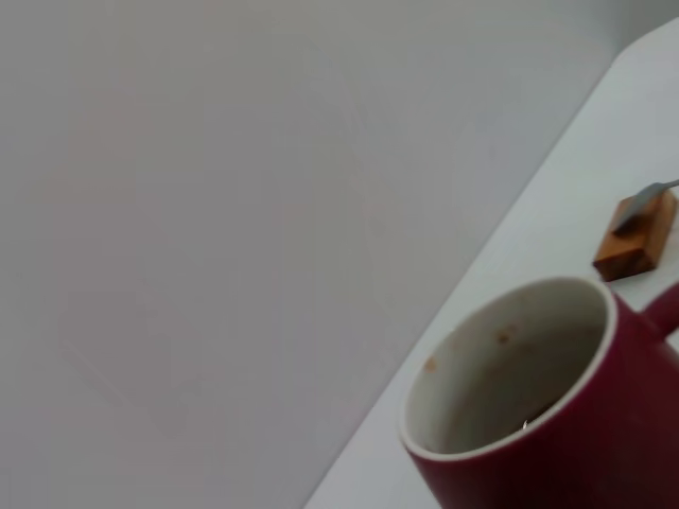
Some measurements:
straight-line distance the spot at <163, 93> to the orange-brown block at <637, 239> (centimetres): 28.2
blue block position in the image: not in this picture
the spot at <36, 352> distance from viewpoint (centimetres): 34.0
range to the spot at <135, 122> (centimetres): 37.8
